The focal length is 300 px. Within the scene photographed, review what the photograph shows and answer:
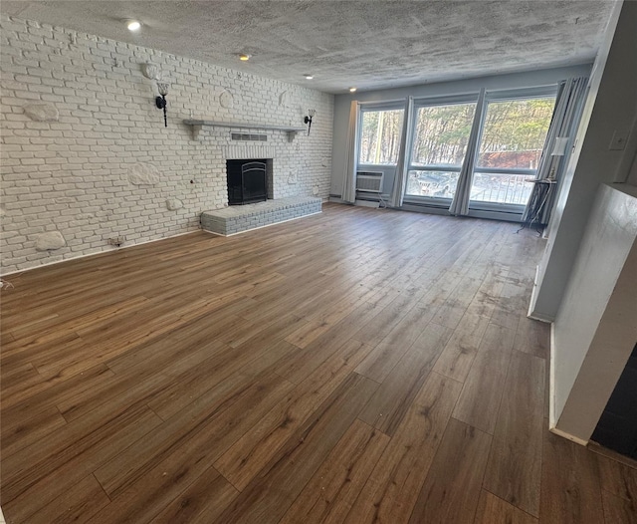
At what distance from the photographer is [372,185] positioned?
6.98 metres

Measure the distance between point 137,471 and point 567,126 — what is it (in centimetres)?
653

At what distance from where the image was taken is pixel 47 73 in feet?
9.97

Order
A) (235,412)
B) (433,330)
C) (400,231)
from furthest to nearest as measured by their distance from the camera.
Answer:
1. (400,231)
2. (433,330)
3. (235,412)

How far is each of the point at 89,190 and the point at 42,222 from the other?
579 mm

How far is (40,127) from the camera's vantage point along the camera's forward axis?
3.09 meters

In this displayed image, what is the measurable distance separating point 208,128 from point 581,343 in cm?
494

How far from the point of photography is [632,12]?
1793 millimetres

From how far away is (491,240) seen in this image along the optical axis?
4602mm

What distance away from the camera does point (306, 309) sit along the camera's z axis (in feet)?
8.39

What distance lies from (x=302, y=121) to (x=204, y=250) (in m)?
3.85

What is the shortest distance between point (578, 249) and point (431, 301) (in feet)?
3.67

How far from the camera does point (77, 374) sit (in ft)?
5.83

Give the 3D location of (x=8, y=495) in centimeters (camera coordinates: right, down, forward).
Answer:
(-118, 89, 114)

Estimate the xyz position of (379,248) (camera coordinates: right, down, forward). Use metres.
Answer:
(0.85, -0.19, 4.16)

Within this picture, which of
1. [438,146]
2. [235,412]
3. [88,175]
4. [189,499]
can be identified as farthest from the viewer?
[438,146]

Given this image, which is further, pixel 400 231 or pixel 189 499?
pixel 400 231

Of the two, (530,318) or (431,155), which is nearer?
(530,318)

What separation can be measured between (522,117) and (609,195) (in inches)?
180

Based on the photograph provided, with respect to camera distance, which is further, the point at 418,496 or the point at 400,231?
the point at 400,231

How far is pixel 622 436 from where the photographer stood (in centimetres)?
137

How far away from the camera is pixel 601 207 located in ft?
5.89

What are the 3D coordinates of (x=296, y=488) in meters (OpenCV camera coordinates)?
(-0.09, 0.90, 1.19)
